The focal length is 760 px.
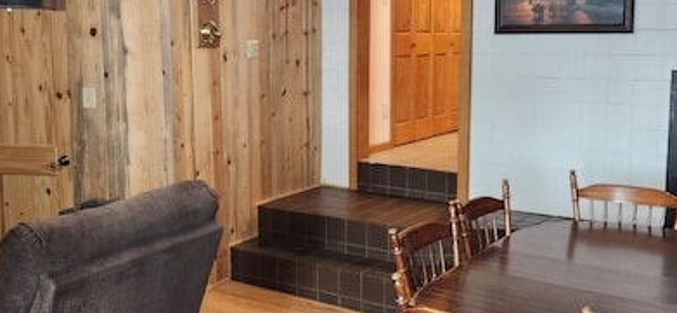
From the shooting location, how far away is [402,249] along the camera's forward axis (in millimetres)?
2307

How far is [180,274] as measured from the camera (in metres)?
2.46

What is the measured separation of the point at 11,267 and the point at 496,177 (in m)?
3.21

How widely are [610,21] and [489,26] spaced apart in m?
0.70

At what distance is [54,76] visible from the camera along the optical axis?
165 inches

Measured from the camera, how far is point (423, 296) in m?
2.26

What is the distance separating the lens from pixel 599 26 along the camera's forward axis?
13.6ft

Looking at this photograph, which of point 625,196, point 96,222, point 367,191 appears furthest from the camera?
point 367,191

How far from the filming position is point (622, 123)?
164 inches

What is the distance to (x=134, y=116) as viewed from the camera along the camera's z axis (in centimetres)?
412

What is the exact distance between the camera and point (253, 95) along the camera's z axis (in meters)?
4.69

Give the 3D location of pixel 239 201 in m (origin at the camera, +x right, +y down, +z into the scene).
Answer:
(-0.61, 0.28, 4.67)

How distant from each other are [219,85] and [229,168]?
511 mm

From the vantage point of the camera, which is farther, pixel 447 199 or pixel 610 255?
pixel 447 199

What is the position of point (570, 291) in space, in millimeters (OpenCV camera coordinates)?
(694, 403, 2290)

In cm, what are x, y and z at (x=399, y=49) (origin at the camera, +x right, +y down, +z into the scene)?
(46, -81, 568)

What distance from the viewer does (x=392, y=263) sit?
435cm

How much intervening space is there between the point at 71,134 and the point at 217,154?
2.69ft

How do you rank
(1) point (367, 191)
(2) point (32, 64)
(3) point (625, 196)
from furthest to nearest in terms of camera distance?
(1) point (367, 191), (2) point (32, 64), (3) point (625, 196)

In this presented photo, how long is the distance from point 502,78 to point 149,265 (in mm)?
2821

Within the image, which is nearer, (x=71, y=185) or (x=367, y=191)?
(x=71, y=185)

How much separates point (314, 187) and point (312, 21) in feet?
3.74

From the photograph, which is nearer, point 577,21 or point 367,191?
point 577,21
